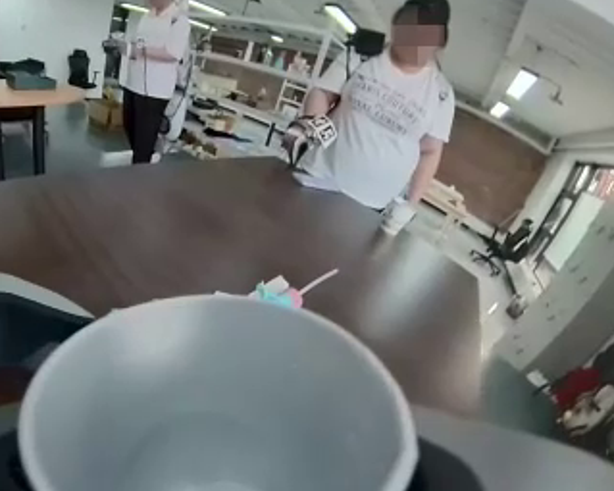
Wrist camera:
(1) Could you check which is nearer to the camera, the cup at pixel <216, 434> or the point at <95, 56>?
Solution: Going with the cup at pixel <216, 434>.
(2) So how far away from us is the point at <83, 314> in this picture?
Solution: 15.7 cm or so.
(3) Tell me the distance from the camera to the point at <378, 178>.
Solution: Maybe 117.2 cm.
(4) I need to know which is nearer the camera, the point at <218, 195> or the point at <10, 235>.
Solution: Pretty sure it's the point at <10, 235>.
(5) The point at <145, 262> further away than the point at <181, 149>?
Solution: No.
